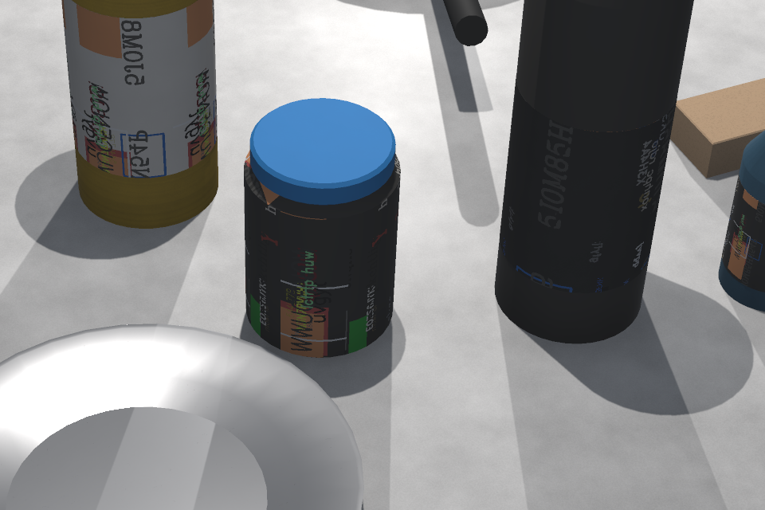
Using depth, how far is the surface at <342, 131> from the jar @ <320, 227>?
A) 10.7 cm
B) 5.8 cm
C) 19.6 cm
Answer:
B)
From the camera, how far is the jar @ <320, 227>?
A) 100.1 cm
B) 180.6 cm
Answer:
A)
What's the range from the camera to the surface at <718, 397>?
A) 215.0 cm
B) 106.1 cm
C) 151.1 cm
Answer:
B)
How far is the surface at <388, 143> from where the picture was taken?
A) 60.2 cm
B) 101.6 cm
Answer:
B)
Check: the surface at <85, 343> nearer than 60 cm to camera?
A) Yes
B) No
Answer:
B)
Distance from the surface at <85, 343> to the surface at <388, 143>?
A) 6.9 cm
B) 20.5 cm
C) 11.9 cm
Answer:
B)
